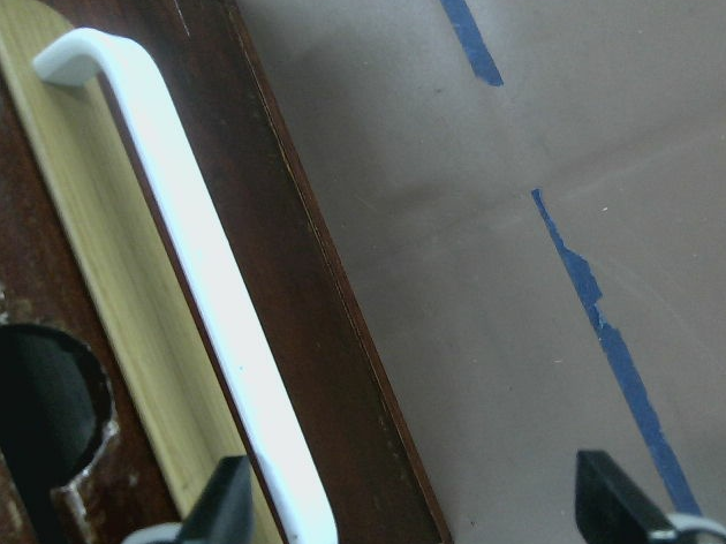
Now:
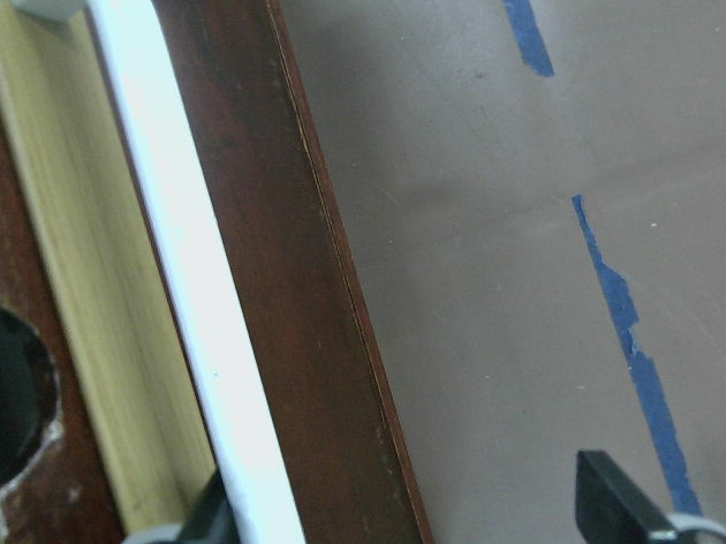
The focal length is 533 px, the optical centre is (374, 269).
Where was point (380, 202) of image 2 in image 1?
[362, 212]
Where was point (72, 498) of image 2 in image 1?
[132, 482]
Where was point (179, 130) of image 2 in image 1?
[191, 171]
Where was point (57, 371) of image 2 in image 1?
[108, 379]
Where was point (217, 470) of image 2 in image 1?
[247, 453]
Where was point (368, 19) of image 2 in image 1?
[333, 48]
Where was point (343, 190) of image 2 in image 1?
[327, 204]
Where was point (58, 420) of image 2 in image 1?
[114, 419]
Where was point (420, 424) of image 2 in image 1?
[418, 411]
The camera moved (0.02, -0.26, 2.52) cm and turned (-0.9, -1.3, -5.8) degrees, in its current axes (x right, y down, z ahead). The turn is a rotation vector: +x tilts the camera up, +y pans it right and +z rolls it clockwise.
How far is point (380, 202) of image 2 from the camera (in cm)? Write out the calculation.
In image 1: (362, 212)
Lens distortion: small
Corrected for the turn = (362, 212) rotated by (0.9, 1.3, 5.8) degrees = (380, 203)
Shift in y = 203 − 202 = 1 px, too small to triangulate
Estimated depth ≈ 26.8 cm
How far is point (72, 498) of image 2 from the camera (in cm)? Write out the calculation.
In image 1: (132, 482)
Lens distortion: small
Corrected for the turn = (132, 482) rotated by (0.9, 1.3, 5.8) degrees = (128, 446)
Shift in x = 128 − 72 = 56 px
Pixels from centre = 128 − 374 = -246 px
Depth = (focal length × move right − pixels from centre × move ahead) ÷ shift = (533 × 0.02 − (-246) × 2.52) ÷ 56 = (10.66 − (-619.92)) ÷ 56 = 630.58 ÷ 56 = 11.3 cm
